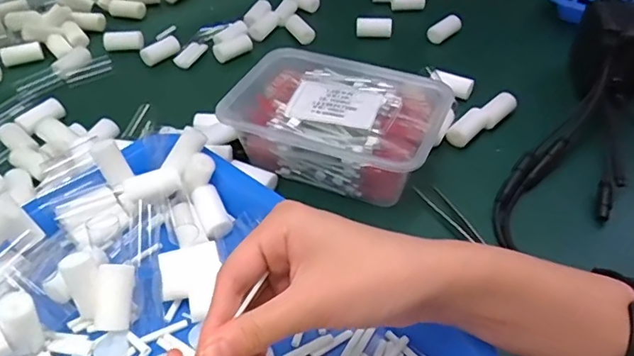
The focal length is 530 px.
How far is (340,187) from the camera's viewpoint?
427 millimetres

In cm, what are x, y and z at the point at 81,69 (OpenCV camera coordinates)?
(-25.2, -11.5, 56.3)

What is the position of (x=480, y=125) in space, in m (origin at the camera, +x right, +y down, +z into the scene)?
(0.150, -0.049, 0.485)

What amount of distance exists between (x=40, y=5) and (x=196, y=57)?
0.850 feet

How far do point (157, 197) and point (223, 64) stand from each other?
240 mm

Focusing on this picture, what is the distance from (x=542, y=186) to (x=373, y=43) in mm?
285

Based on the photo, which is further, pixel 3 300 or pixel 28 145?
pixel 28 145

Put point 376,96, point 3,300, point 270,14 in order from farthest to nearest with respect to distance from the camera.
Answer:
1. point 270,14
2. point 376,96
3. point 3,300

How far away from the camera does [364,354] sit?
12.83 inches

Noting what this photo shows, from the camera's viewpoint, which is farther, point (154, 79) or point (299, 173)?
point (154, 79)

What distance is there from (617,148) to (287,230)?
318 millimetres

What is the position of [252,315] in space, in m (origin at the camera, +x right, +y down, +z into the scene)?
(-0.029, 0.063, 0.240)

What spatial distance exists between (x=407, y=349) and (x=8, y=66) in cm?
52.9

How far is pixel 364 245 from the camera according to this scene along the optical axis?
25.6 centimetres

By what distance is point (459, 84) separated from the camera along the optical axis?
526 millimetres

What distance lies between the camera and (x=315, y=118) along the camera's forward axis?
415mm

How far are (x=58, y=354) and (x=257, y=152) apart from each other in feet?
0.68

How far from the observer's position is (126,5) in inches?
25.99

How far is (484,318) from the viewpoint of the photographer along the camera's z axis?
0.860ft

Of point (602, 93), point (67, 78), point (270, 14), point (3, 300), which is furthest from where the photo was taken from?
point (270, 14)

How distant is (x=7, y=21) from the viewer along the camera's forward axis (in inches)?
23.70

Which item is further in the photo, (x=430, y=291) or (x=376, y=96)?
(x=376, y=96)

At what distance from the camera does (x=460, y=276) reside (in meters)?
0.25
